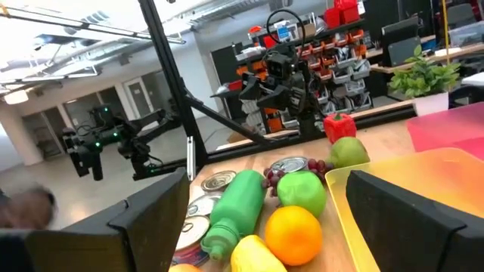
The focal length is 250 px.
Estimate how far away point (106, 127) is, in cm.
81.8
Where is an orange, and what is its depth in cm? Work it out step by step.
Location: (293, 227)
Endpoints: (274, 254), (313, 216)
Span in the image = √((313 - 274)² + (254 - 216)²) = 54 px
Actual span ≈ 6.9 cm
Depth = focal length × actual span / span in the image = 250 × 6.9 / 54 = 31.9 cm
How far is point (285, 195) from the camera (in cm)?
37.0
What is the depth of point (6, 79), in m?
4.382
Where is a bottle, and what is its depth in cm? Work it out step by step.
Location: (237, 208)
Endpoints: (214, 208), (256, 223)
Span in the image = √((256 - 214)² + (223 - 208)²) = 45 px
Actual span ≈ 6.9 cm
Depth = focal length × actual span / span in the image = 250 × 6.9 / 45 = 38.3 cm
